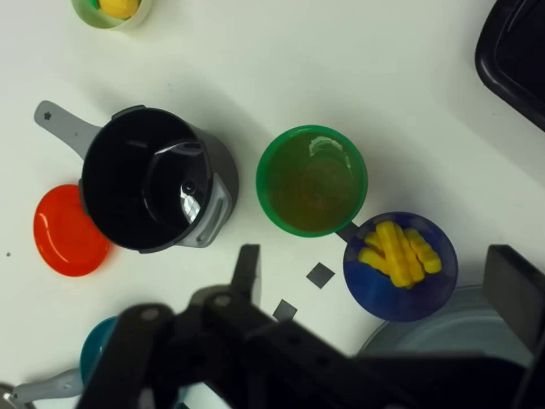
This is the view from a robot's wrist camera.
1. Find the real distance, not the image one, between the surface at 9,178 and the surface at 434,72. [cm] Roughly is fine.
I get 45 centimeters.
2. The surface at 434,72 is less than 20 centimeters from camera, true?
no
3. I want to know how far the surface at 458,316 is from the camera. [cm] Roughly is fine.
Somewhere near 32 centimeters.
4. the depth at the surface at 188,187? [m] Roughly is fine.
The camera is 0.41 meters from the surface at 188,187.
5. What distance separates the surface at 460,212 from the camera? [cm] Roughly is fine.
About 34 centimeters.
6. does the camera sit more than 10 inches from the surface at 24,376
yes
